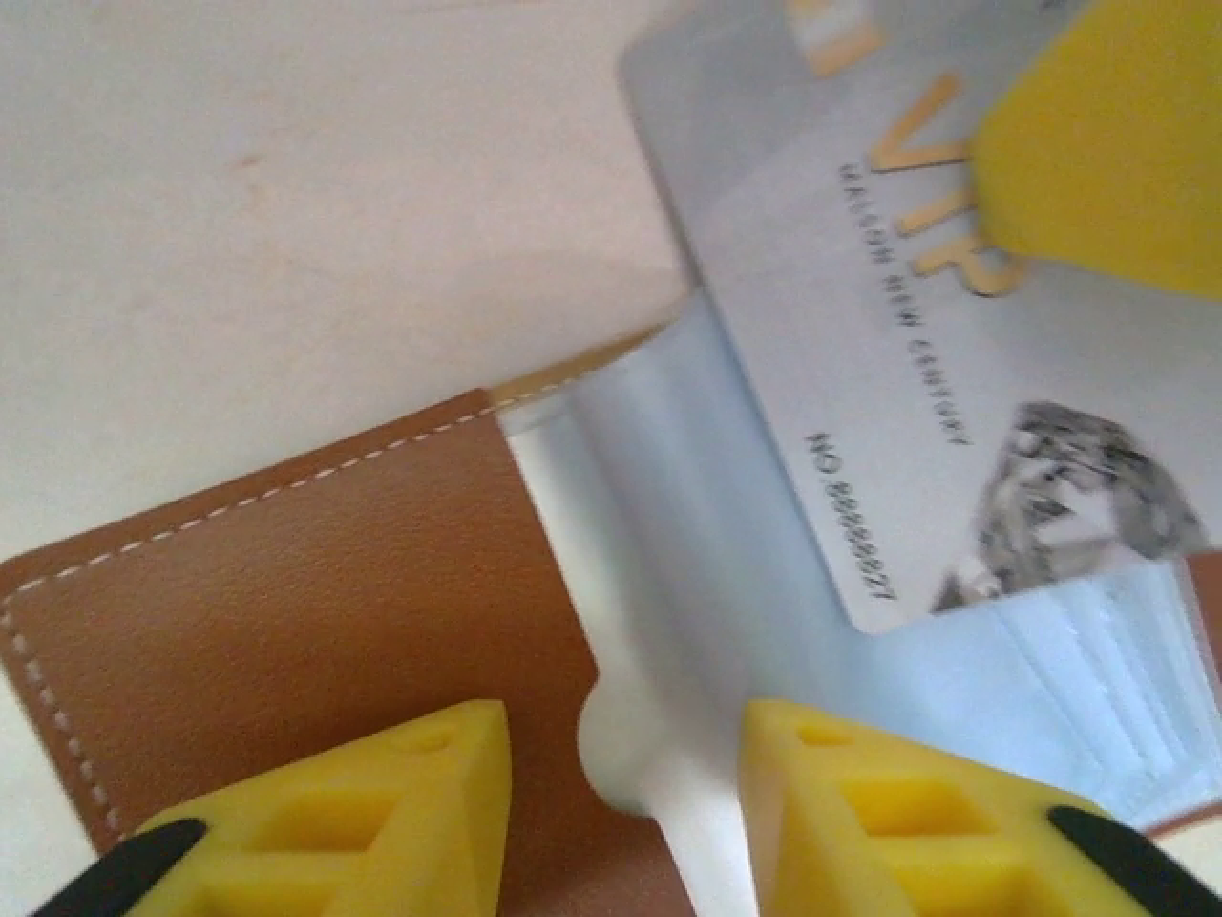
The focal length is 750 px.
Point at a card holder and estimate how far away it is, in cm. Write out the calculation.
Position in the image: (350, 591)
Edges: (89, 830), (588, 650)
Apparent span = √((588 − 89)² + (830 − 650)²) = 530 px
Physical span ≈ 6.9 cm
Depth = focal length × physical span ÷ apparent span = 750 × 6.9 ÷ 530 = 9.8 cm
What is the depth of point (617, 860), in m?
0.111
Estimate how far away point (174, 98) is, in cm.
9.2
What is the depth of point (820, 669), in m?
0.114
